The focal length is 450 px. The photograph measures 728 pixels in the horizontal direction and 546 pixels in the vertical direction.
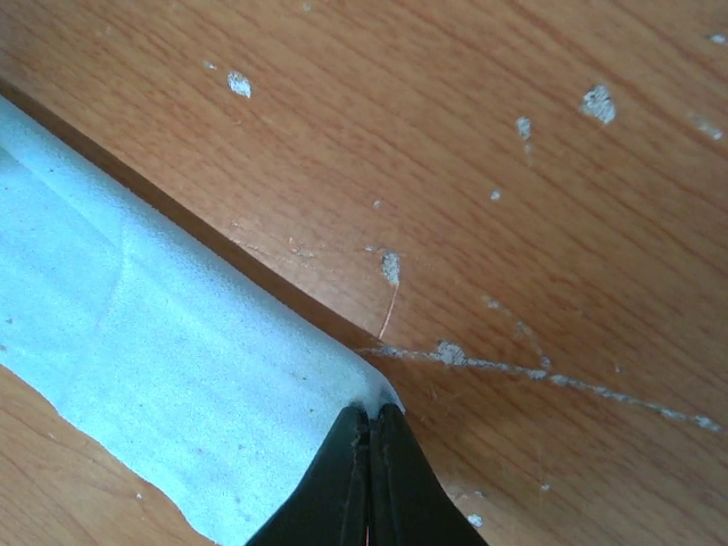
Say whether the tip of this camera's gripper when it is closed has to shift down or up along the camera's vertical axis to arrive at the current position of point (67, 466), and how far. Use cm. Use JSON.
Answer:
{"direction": "down", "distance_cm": 2.4}

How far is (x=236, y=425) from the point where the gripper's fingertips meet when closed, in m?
0.03

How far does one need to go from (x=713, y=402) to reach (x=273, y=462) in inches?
3.55

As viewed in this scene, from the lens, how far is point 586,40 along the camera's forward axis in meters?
0.07

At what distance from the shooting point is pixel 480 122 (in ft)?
0.26

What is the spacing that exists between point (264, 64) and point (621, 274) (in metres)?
0.08

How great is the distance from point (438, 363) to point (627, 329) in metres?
0.04

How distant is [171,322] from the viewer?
4.08 inches

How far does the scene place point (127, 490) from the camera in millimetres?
122

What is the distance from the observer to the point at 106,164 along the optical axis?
103 mm

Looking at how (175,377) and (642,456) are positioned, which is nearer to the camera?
(642,456)

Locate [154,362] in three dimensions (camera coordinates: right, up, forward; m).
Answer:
(-0.051, -0.022, 0.108)

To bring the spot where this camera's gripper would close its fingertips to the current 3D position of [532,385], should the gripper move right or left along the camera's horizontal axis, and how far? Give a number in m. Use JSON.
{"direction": "right", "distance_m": 0.031}

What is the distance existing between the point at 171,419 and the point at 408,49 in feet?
0.33

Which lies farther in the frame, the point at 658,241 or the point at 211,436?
the point at 211,436

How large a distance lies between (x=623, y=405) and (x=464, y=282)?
0.04 m

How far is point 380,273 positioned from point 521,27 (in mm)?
50

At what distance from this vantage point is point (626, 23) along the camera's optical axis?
71 millimetres

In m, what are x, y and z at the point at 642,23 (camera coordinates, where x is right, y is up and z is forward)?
(0.044, 0.040, 0.070)

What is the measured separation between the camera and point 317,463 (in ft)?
0.22

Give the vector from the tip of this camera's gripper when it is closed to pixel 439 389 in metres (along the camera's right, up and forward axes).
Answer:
(0.014, 0.008, -0.004)

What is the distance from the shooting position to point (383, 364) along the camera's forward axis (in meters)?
0.09

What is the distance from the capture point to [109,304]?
108mm

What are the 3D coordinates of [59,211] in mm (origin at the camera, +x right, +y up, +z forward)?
(-73, 14, 106)
